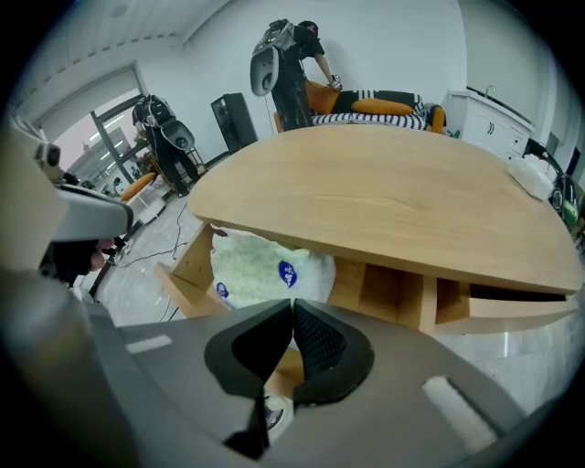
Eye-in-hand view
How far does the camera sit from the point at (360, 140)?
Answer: Around 0.24 m
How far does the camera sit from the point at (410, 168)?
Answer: Around 0.14 m
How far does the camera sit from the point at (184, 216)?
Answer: Around 1.21 m
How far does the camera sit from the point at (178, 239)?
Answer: Around 0.95 m
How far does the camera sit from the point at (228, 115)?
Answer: Around 1.60 m
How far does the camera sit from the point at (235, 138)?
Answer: Around 1.89 m
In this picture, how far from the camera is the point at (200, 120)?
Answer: Around 1.89 m
